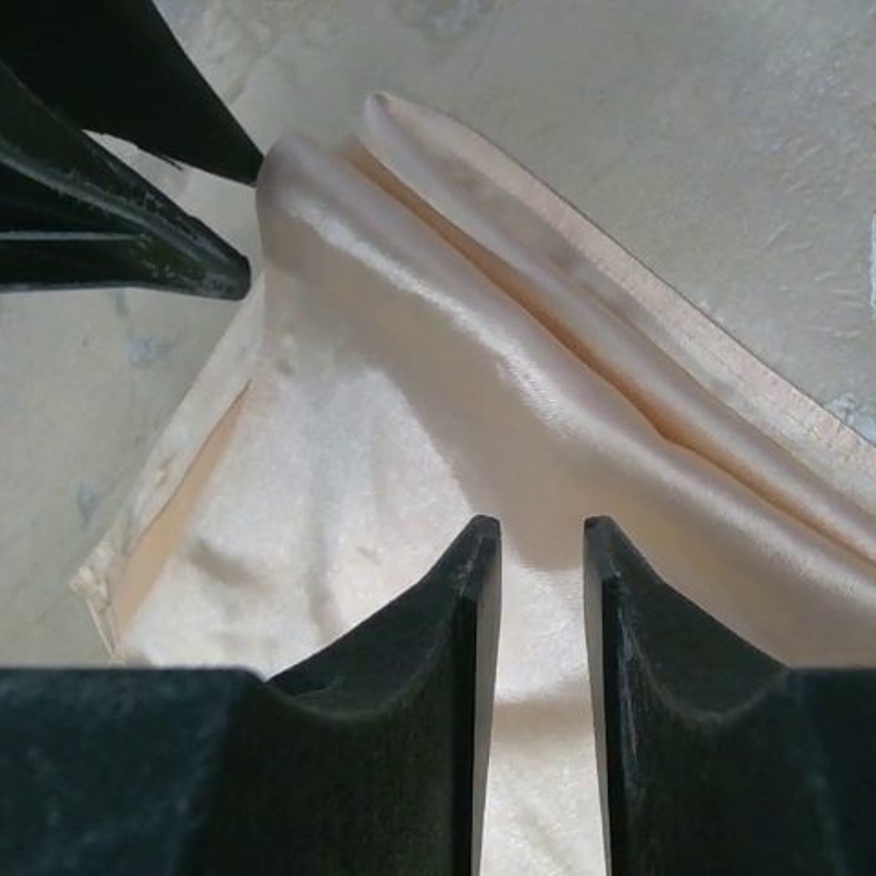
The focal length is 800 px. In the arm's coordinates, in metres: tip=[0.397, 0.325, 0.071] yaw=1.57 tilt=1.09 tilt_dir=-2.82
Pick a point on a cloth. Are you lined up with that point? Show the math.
Cloth: pixel (462, 369)
Spot straight below the gripper: (656, 532)
Error right in the picture ≈ -0.052 m
Error up in the picture ≈ 0.045 m
Picture right, in the arm's axes = (cos(yaw), sin(yaw)) = (cos(1.57), sin(1.57)) = (0.001, 1.000)
Picture up, in the arm's axes = (-sin(yaw), cos(yaw)) = (-1.000, 0.001)
Move = error right · picture right + error up · picture up = -0.052 · (0.001, 1.000) + 0.045 · (-1.000, 0.001) = (-0.045, -0.052) m
New position = tip + move = (0.397, 0.325) + (-0.045, -0.052) = (0.352, 0.273) m
Length of the move = √((-0.045)² + (-0.052)²) = 0.069 m
Lined up (within 0.02 m)? 0.069 ≥ 0.02, so no
